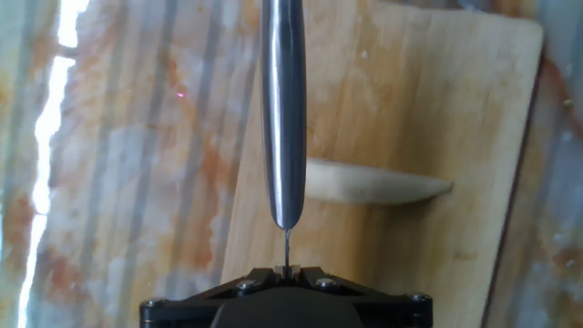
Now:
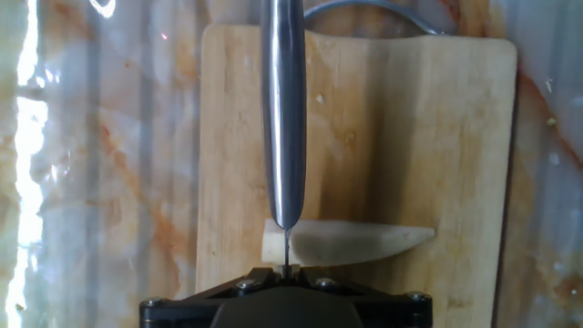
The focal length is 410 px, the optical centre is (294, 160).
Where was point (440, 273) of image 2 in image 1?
[451, 225]
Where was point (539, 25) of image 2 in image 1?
[566, 14]
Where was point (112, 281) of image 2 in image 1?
[160, 198]
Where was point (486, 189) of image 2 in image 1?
[502, 154]
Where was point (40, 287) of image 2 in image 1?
[93, 196]
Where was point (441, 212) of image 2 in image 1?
[459, 170]
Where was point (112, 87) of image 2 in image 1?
[182, 26]
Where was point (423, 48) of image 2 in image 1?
[461, 21]
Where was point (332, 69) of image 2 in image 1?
[378, 30]
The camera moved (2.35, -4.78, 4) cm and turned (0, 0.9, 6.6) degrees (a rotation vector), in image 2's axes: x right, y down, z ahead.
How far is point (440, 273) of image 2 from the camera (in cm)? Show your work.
Same point in image 1: (451, 225)
Lens distortion: small
With the camera's turn undone = (451, 225) rotated by (0, -0.9, -6.6) degrees = (450, 207)
Parallax in y = 207 - 273 = -66 px
Pixels from centre = 207 - 160 = 47 px
Depth = (focal length * move down - pixels from centre * move ahead) / parallax = (410 * (-4.78) - 47 * 4) / (-66) = (-1959.8 - 188) / (-66) = -2147.8 / (-66) = 32.5 cm
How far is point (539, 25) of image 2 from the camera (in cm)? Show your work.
Same point in image 1: (566, 14)
Lens distortion: small
With the camera's turn undone = (566, 14) rotated by (0, -0.9, -6.6) degrees = (539, -14)
Parallax in y = -14 - 25 = -39 px
Pixels from centre = -14 - 160 = -174 px
Depth = (focal length * move down - pixels from centre * move ahead) / parallax = (410 * (-4.78) - (-174) * 4) / (-39) = (-1959.8 - (-696)) / (-39) = -1263.8 / (-39) = 32.4 cm
